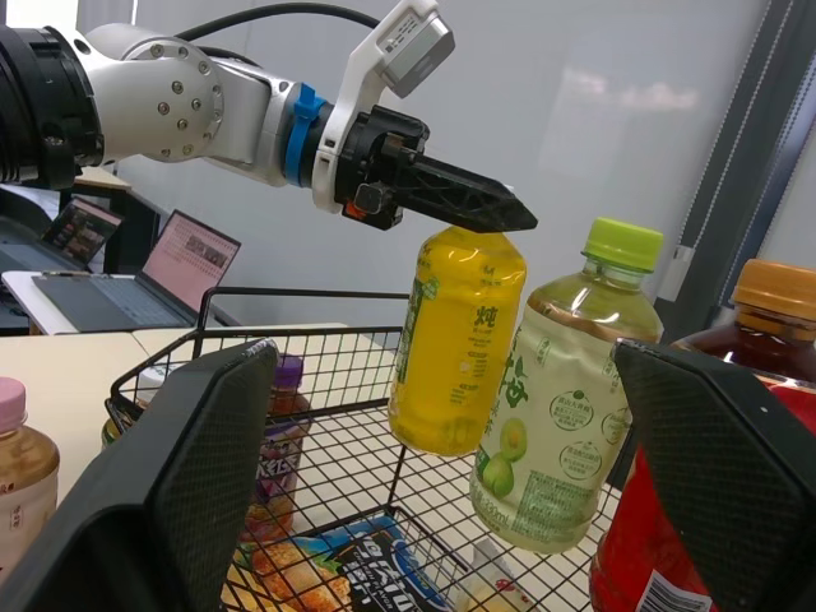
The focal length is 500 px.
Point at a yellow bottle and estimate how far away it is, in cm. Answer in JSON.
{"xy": [460, 321], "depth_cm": 24.8}
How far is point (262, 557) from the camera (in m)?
0.277
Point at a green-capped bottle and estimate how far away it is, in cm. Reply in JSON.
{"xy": [559, 421], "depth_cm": 20.5}
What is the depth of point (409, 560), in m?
0.325
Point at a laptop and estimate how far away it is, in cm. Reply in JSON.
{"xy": [191, 258], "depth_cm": 116.5}
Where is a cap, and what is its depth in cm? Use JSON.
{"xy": [621, 242], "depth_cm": 19.7}
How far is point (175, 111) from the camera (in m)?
0.244
